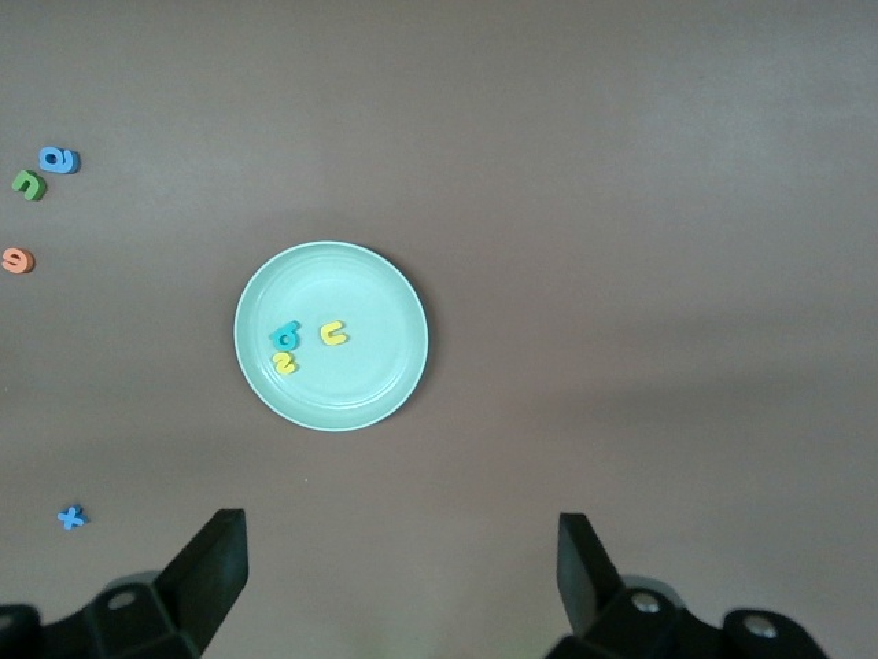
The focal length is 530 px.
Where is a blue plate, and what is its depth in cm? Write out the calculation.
Pixel: (349, 385)
Edge pixels: (235, 336), (427, 336)
Apparent size = 427 − 235 = 192 px
Actual size ≈ 19.7 cm
Distance from the camera = focal length × actual size / apparent size = 530 × 19.7 / 192 = 54.4 cm
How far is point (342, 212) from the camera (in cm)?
53.9
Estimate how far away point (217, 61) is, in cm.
51.2
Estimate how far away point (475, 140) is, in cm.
52.2
